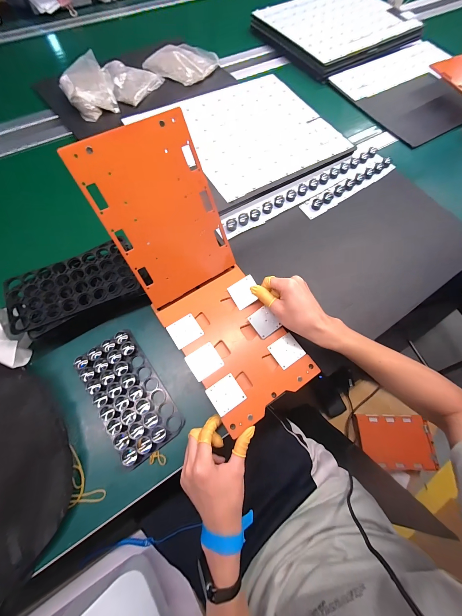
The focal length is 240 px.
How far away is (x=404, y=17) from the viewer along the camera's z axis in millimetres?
823

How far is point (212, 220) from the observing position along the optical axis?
0.390m

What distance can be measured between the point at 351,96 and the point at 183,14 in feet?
2.567

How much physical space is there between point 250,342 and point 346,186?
0.442 meters

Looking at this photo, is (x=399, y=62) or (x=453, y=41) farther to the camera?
(x=453, y=41)

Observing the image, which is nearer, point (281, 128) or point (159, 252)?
point (159, 252)

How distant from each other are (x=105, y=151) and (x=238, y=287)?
0.260 metres

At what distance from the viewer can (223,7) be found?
996 mm

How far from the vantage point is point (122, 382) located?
38.6cm

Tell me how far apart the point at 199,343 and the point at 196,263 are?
133 millimetres

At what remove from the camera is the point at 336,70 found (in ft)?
2.375

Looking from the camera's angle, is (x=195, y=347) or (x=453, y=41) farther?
(x=453, y=41)

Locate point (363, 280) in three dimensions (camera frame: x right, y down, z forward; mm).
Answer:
(275, -57, 505)

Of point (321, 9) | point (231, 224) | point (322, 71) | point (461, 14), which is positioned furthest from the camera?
point (461, 14)

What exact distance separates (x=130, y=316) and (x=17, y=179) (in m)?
0.700

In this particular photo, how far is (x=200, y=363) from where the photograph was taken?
384 mm

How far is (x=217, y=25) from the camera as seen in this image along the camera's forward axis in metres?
1.004

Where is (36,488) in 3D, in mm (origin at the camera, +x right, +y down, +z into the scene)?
(-261, 241, 327)

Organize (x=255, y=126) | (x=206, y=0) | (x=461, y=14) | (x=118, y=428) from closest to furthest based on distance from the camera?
(x=118, y=428) → (x=255, y=126) → (x=206, y=0) → (x=461, y=14)

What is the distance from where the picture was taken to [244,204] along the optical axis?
541 mm

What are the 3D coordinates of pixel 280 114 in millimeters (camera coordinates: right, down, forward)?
(131, -513, 647)

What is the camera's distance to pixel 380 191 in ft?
1.829

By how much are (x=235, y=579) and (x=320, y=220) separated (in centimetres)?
60.9
